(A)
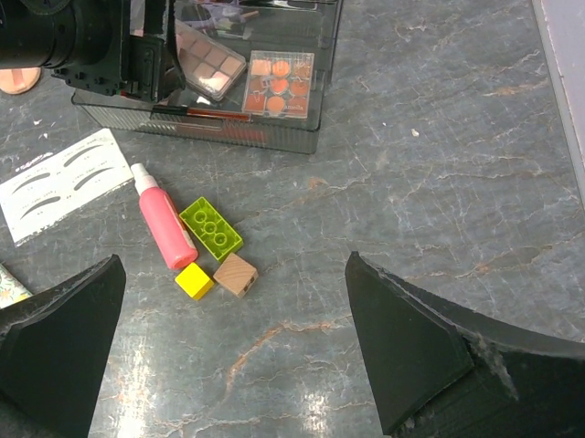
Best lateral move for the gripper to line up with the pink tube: left.
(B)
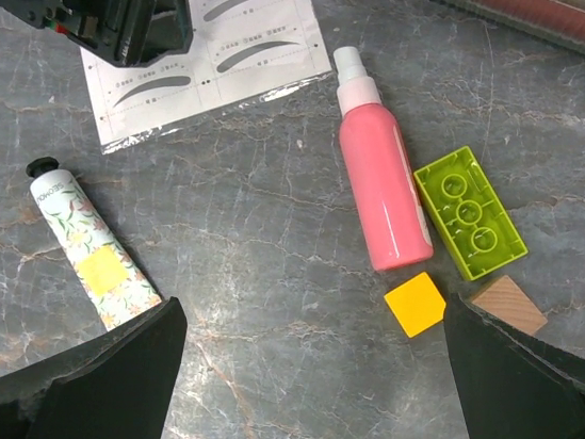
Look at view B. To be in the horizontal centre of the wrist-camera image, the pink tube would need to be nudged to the left.
